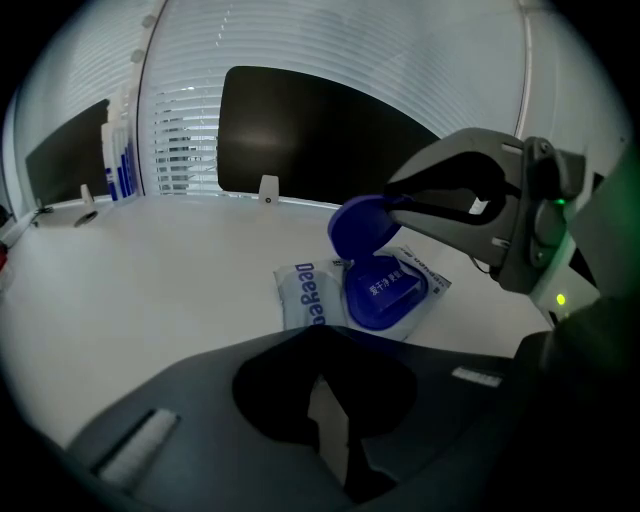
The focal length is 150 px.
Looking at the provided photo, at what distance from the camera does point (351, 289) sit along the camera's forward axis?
0.428 ft

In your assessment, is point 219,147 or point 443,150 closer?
point 443,150

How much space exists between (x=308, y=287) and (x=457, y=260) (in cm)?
39.2

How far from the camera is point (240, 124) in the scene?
19.7cm

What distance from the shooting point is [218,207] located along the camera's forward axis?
9.80 inches

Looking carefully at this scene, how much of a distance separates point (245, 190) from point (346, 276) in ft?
0.895

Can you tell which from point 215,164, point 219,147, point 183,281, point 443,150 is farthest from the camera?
point 215,164

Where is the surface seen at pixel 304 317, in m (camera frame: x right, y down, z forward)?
(-0.013, 0.052, 0.119)

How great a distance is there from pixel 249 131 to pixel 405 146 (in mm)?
323

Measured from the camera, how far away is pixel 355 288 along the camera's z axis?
0.433 feet

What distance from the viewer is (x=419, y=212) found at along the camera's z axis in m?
0.096

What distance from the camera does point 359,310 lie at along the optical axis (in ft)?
0.387

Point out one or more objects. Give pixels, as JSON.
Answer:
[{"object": "desk", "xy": [139, 269]}]

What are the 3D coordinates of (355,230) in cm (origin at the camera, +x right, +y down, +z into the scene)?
(2.9, -2.0, 12.2)

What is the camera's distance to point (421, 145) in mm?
269

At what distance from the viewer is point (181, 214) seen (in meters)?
0.208

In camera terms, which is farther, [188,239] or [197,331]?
[188,239]

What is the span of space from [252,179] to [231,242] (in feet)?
0.520
